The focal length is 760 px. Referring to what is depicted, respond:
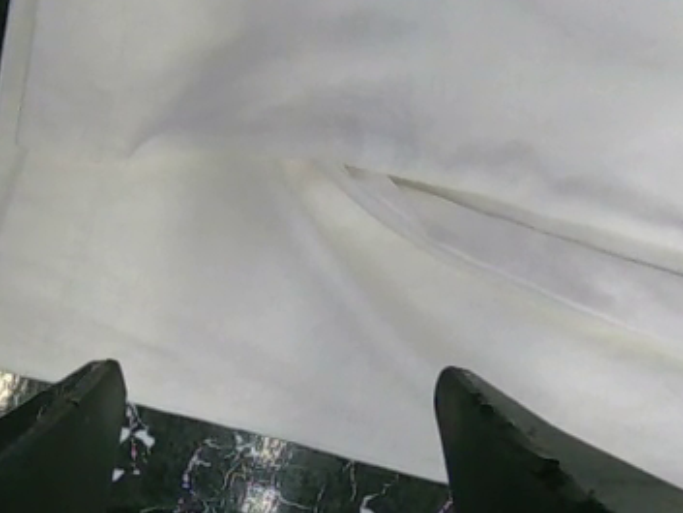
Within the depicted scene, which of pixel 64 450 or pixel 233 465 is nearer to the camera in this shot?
pixel 64 450

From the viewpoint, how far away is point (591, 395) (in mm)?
298

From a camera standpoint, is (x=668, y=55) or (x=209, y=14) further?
(x=668, y=55)

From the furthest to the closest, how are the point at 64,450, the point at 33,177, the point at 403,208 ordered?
the point at 403,208 > the point at 33,177 > the point at 64,450

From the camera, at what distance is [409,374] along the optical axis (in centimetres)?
28.5

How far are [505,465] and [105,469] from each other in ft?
0.227

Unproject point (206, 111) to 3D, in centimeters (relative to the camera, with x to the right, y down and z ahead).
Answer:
(-4.5, -4.8, 25.1)

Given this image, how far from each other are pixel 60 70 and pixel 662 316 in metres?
0.232

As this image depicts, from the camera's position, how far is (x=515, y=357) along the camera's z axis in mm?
291

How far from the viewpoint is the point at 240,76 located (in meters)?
0.251

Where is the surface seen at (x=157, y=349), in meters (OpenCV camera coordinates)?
(-0.065, 0.033, 0.262)

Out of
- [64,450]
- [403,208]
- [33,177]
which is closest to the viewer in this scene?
[64,450]

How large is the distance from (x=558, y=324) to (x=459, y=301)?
0.130 ft

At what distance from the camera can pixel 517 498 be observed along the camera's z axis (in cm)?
10.4

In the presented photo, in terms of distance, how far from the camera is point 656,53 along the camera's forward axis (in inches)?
10.97

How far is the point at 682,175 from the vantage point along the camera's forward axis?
0.946 feet

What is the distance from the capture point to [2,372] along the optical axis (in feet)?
0.829

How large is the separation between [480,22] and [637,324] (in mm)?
125

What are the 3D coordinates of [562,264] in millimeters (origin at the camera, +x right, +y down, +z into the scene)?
(80, 3, 282)

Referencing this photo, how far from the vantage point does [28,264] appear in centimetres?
25.0

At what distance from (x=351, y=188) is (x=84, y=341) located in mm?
107

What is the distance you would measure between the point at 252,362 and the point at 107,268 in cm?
6.1

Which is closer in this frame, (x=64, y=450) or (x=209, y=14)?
(x=64, y=450)
